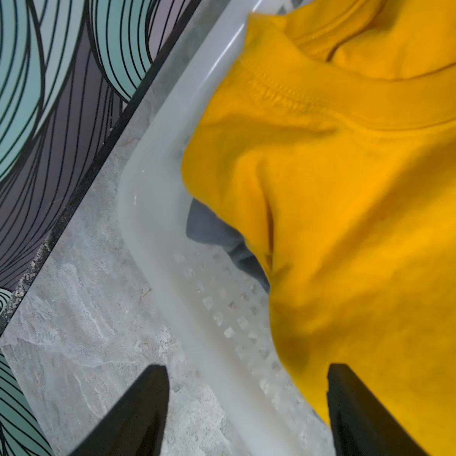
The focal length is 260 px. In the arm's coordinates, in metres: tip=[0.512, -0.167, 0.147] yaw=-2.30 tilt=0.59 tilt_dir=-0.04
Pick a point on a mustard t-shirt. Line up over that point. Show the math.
Mustard t-shirt: at (401, 151)
Spot straight below the gripper: (273, 338)
Offset right in the picture ≈ 0.055 m
Offset up in the picture ≈ 0.083 m
Picture right, in the arm's axes = (cos(yaw), sin(yaw)) = (cos(-2.30), sin(-2.30)) = (-0.666, -0.746)
Picture up, in the arm's axes = (-sin(yaw), cos(yaw)) = (0.746, -0.666)
Move = offset right * picture right + offset up * picture up = 0.055 * (-0.666, -0.746) + 0.083 * (0.746, -0.666) = (0.025, -0.096) m
New position = tip + move = (0.512, -0.167) + (0.025, -0.096) = (0.537, -0.263) m
Length of the move = sqrt(0.025^2 + (-0.096)^2) = 0.099 m
Lined up before the move (within 0.02 m)? 0.099 >= 0.02, so no
